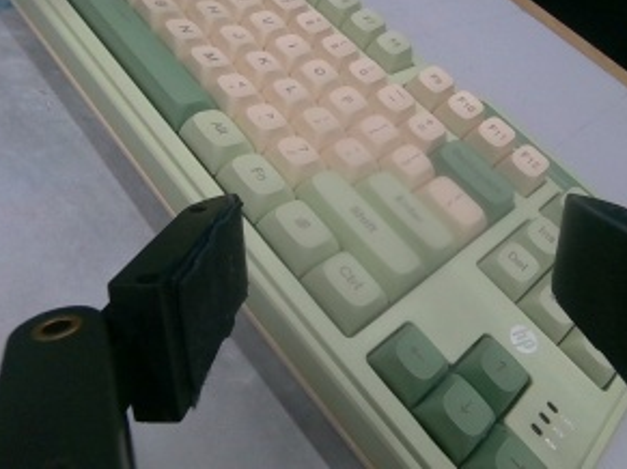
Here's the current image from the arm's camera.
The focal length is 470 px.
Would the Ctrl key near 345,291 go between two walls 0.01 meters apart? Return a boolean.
False
